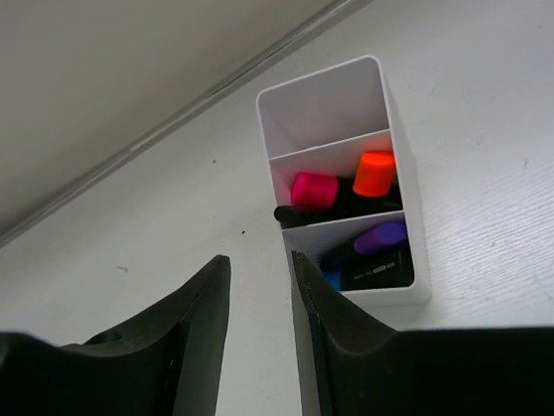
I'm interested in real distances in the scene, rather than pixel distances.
direct distance the spot at [454, 8]–the spot at [97, 144] - 50.9 cm
sensor-to-spot at [191, 79] distance - 55.0 cm
farther from lens, the spot at [186, 268] or the spot at [346, 257] - the spot at [186, 268]
the spot at [56, 207]-the spot at [52, 2] closer to camera - the spot at [52, 2]
depth to the spot at [97, 144] - 59.8 cm
